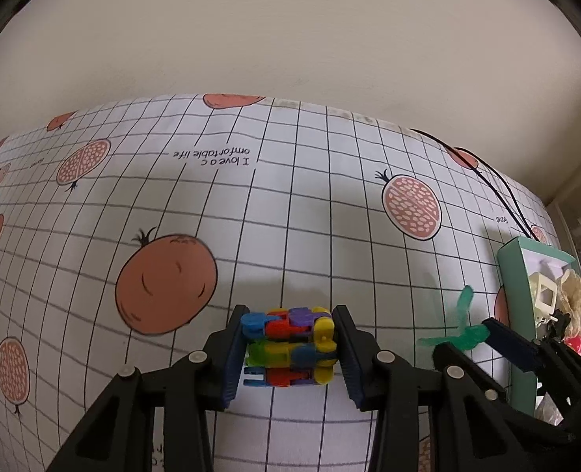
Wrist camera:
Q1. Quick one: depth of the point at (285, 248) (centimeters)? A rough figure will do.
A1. ~15 centimeters

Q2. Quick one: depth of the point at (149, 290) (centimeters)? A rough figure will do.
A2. ~12 centimeters

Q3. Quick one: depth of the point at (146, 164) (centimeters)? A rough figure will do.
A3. ~17 centimeters

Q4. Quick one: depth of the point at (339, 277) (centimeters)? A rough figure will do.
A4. ~15 centimeters

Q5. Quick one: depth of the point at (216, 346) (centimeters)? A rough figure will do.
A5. ~8 centimeters

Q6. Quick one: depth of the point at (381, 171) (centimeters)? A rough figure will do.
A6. ~21 centimeters

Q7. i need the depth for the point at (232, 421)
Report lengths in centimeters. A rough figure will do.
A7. ~10 centimeters

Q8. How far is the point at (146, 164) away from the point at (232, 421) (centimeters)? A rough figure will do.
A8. ~19 centimeters

